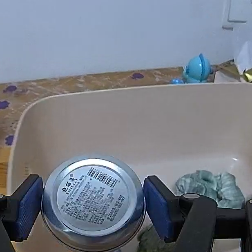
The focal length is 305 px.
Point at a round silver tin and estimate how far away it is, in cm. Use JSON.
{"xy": [93, 202], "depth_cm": 12.4}
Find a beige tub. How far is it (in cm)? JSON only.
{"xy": [184, 103], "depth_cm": 33.8}
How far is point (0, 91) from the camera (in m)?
0.554
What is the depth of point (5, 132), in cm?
45.1
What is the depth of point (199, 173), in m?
0.331
